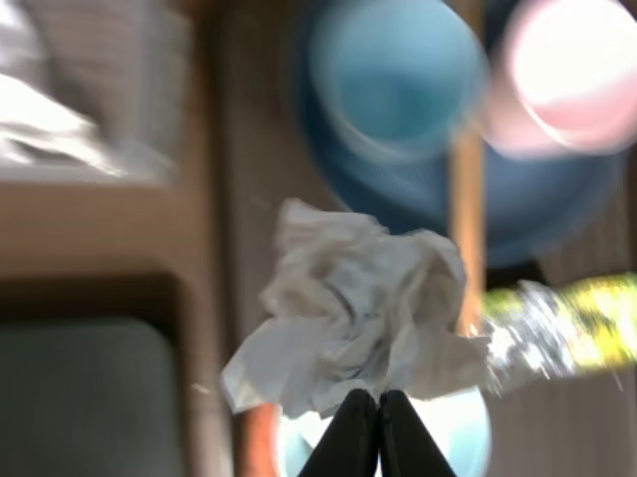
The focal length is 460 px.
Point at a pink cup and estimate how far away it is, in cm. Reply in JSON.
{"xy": [574, 90], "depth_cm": 23.9}
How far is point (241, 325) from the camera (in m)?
0.29
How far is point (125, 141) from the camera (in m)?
0.28
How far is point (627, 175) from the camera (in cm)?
31.9
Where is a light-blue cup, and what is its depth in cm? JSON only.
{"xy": [398, 58], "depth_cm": 22.3}
